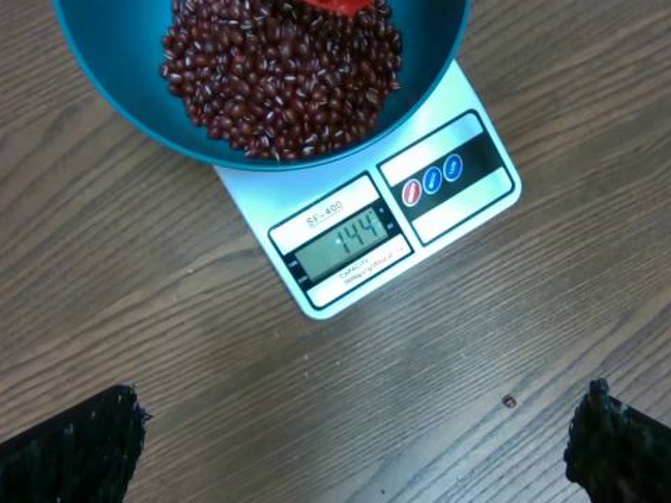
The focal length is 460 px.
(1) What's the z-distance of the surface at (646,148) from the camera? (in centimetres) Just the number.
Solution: 28.3
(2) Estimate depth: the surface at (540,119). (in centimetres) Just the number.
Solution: 28.4
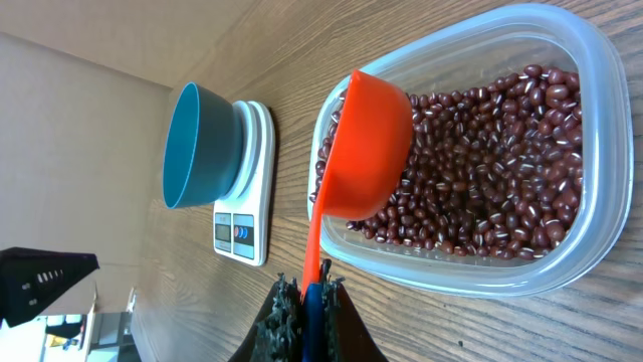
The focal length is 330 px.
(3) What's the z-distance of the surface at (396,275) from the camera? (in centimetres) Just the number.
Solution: 15.6
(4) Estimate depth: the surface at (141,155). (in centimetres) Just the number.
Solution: 108.5
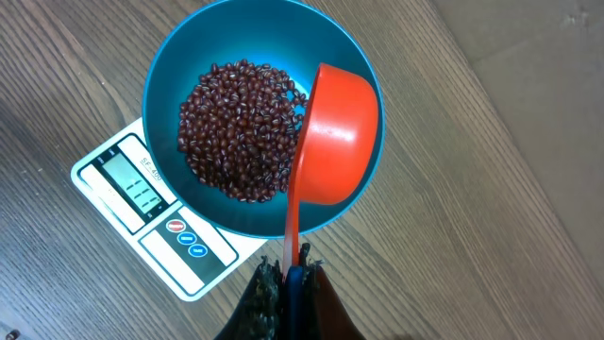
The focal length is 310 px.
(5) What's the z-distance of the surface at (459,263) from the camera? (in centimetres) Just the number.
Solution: 37.6
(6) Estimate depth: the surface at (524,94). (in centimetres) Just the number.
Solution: 37.4
